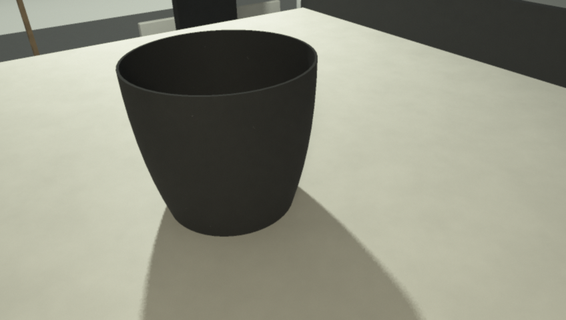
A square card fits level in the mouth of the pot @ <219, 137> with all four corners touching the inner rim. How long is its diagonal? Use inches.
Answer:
Roughly 7.7 inches.
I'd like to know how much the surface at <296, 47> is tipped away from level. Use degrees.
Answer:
Roughly 89°.
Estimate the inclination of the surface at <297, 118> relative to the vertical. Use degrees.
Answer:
Roughly 3°.
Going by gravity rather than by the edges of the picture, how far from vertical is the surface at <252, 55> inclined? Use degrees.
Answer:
Roughly 3°.
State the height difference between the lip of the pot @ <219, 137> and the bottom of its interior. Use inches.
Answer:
Roughly 6.8 inches.
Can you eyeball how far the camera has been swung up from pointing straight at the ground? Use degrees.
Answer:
Roughly 58°.
